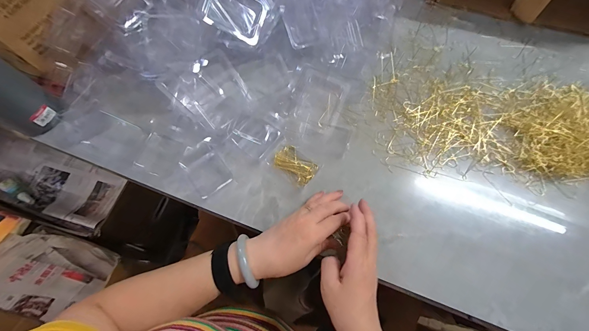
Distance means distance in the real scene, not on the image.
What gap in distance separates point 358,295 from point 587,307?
0.32 m

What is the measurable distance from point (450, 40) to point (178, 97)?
53.1 cm

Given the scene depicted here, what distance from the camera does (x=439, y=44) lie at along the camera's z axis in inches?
20.27

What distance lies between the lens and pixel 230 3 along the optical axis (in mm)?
421

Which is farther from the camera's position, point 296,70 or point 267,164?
point 296,70

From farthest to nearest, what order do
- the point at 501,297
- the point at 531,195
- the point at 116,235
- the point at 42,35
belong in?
the point at 116,235
the point at 42,35
the point at 531,195
the point at 501,297

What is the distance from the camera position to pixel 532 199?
1.289ft

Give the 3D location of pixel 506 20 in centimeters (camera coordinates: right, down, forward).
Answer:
(43.5, -29.7, 53.7)

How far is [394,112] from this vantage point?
452mm

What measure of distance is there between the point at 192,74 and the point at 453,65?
47.5cm

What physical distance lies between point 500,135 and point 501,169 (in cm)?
6.1

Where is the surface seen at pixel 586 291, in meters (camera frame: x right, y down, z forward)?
(0.386, 0.167, 0.346)

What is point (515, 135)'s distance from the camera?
429 millimetres

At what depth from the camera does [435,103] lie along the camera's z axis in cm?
45.6

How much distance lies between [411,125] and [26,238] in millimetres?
987

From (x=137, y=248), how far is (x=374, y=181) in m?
0.91

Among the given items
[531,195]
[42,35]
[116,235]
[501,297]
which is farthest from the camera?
[116,235]

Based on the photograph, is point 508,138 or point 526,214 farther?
point 508,138

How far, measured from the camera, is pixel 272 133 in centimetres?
43.3

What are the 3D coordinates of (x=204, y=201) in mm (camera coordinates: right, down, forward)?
(-141, 57, 411)

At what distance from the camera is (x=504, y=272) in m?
0.36

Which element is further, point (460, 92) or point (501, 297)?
point (460, 92)

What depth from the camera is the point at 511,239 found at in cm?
37.2
